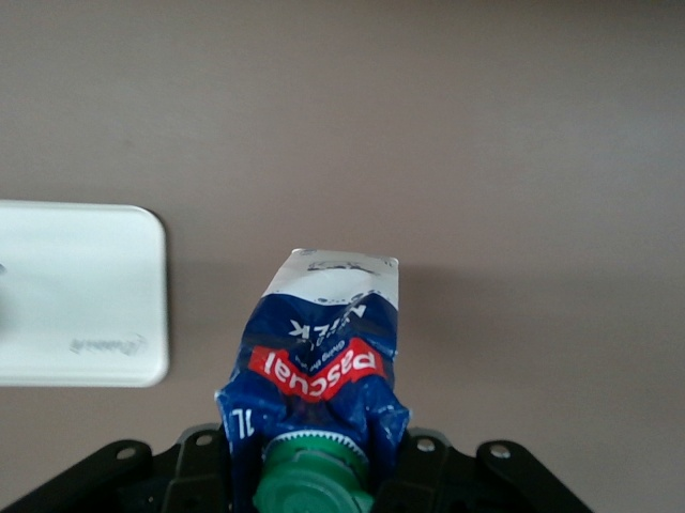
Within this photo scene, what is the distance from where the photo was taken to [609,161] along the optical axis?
49.7cm

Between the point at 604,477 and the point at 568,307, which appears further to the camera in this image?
the point at 604,477

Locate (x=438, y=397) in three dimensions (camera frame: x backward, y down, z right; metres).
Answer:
(-0.534, 0.180, 0.120)

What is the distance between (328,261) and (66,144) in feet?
1.367

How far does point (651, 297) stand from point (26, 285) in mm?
771

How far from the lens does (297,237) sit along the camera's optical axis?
493mm

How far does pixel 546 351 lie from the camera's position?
1.743ft

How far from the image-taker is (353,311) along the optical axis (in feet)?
0.493

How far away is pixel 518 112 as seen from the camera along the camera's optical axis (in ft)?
1.585

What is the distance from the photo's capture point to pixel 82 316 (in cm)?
49.3

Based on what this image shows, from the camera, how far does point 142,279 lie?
19.27 inches

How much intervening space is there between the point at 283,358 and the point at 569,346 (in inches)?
20.44

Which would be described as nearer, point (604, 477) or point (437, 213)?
point (437, 213)

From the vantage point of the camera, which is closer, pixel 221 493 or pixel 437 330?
pixel 221 493

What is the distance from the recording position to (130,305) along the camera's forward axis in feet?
1.620

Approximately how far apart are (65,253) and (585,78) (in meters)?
0.643

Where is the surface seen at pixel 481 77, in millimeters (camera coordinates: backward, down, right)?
(-475, -209, 157)

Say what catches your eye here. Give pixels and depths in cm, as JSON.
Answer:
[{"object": "milk", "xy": [321, 353], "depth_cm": 13.1}]
